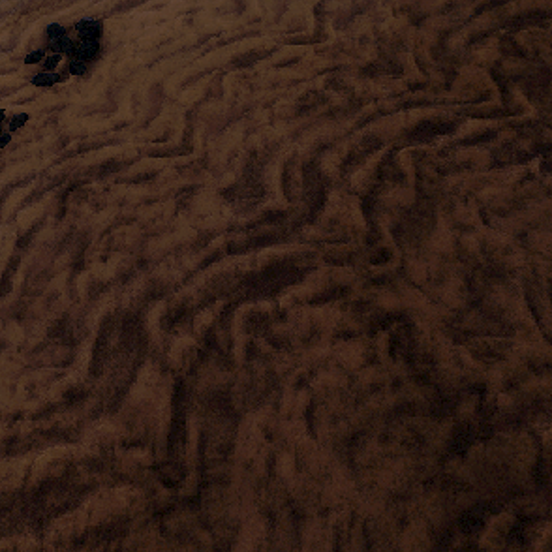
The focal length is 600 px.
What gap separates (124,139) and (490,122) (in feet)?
7.40

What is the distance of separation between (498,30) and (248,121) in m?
1.84

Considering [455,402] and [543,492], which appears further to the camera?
[455,402]

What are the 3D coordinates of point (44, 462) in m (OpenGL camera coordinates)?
(-0.98, -0.76, -2.56)

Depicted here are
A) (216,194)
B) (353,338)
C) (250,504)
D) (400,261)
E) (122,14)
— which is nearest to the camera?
(250,504)

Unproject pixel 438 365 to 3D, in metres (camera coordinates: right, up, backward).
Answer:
(0.65, -0.34, -2.77)

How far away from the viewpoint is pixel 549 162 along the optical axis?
137 inches

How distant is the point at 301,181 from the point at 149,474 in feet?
5.84

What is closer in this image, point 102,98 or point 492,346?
point 492,346

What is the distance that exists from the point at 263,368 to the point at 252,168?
4.37 ft

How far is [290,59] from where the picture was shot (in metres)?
4.18

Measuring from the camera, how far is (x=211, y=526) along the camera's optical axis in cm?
243

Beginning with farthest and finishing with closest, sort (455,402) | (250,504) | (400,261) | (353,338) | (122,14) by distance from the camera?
(122,14) > (400,261) > (353,338) > (455,402) > (250,504)

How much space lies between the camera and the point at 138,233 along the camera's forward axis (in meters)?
3.33

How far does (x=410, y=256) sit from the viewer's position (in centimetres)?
312

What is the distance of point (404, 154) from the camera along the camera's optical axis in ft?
11.6

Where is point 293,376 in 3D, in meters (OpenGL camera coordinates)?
(0.06, -0.41, -2.77)

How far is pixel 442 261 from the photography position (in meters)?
3.09

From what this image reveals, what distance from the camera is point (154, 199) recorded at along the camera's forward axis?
3.49 m

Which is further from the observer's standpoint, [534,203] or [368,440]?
[534,203]

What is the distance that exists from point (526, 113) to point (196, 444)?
2653 millimetres

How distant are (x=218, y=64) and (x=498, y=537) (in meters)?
3.26

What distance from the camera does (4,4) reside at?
508 cm
